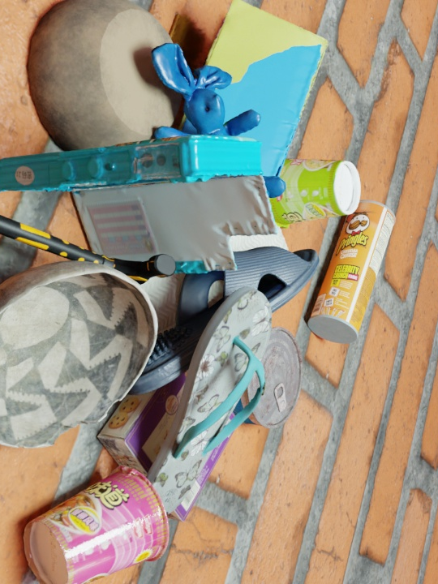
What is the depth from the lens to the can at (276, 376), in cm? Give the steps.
Edge pixels: (293, 336), (255, 424)
Actual span across the line of sight ≈ 12.4 cm
Span in the image = √((293 − 255)² + (424 − 336)²) = 96 px
Focal length ≈ 740 px
Distance from the camera = focal length × actual span / span in the image = 740 × 12.4 / 96 = 95.6 cm
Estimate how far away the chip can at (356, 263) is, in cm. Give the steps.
Edge pixels: (377, 202), (328, 340)
Actual span across the line of sight ≈ 22.2 cm
Span in the image = √((377 − 328)² + (340 − 202)²) = 146 px
Distance from the camera = focal length × actual span / span in the image = 740 × 22.2 / 146 = 112.5 cm
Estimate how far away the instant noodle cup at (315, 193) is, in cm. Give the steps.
Edge pixels: (270, 199), (360, 199)
Actual span across the line of sight ≈ 11.9 cm
Span in the image = 360 − 270 = 90 px
Distance from the camera = focal length × actual span / span in the image = 740 × 11.9 / 90 = 97.8 cm
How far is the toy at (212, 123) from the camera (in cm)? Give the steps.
Edge pixels: (155, 48), (279, 195)
Actual span across the line of sight ≈ 18.9 cm
Span in the image = √((279 − 155)² + (195 − 48)²) = 192 px
Distance from the camera = focal length × actual span / span in the image = 740 × 18.9 / 192 = 72.8 cm
